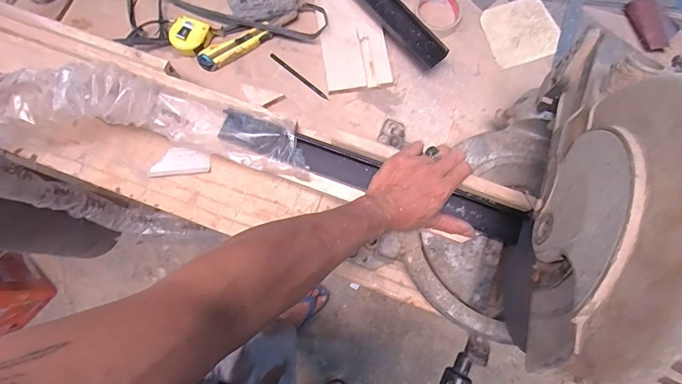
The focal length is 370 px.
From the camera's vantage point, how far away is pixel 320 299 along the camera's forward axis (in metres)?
1.318

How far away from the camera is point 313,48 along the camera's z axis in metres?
0.686

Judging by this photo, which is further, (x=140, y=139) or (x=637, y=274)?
(x=140, y=139)

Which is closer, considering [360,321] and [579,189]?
[579,189]

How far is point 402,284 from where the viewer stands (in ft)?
1.920

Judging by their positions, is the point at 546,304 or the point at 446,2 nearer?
the point at 546,304

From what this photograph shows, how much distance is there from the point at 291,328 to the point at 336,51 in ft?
2.072

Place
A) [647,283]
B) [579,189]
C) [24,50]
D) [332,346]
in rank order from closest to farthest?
[647,283] → [579,189] → [24,50] → [332,346]

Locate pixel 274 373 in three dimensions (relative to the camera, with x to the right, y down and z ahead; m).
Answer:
(-0.124, 0.337, 0.684)

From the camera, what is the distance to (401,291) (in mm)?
581

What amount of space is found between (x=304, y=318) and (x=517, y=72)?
0.998 meters

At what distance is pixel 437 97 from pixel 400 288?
1.113 ft

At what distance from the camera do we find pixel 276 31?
0.689 metres

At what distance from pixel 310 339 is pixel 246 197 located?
0.830 meters

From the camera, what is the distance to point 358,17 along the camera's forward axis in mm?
675

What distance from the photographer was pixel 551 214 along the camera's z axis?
35.2 cm

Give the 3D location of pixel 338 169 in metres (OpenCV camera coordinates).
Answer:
(-0.004, -0.031, 0.513)

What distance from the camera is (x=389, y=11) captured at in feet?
2.084

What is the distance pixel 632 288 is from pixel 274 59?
61.3 cm

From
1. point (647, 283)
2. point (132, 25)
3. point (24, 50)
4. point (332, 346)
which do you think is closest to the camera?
point (647, 283)

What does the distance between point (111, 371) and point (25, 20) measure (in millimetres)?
606

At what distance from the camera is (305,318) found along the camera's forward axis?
1.280 metres

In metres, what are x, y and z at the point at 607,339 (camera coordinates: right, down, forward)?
(0.177, 0.098, 0.244)
